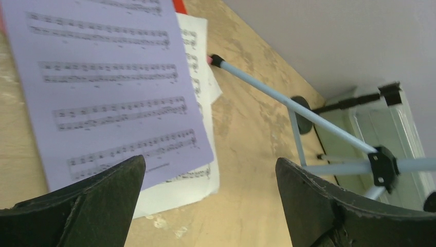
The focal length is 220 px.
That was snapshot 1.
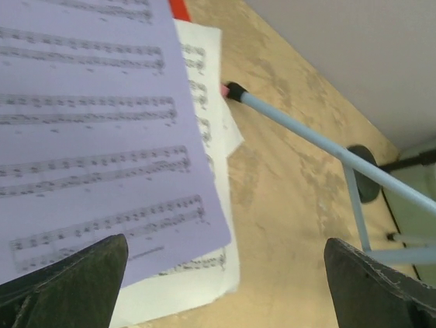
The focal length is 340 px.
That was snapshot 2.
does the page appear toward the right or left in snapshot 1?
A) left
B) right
A
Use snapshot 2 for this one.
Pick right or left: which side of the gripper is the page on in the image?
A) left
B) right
A
